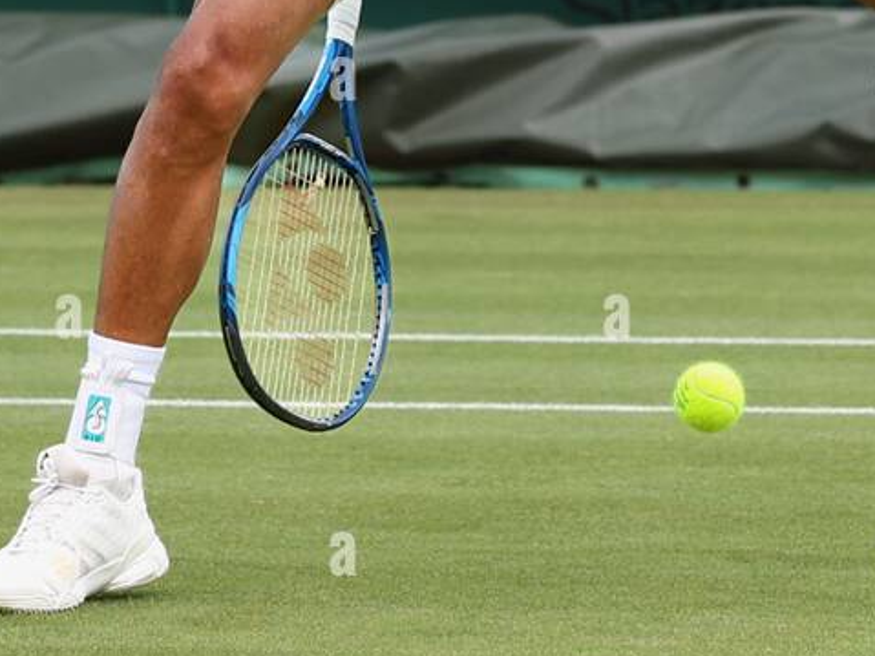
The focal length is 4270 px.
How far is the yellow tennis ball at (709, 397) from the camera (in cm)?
730.9
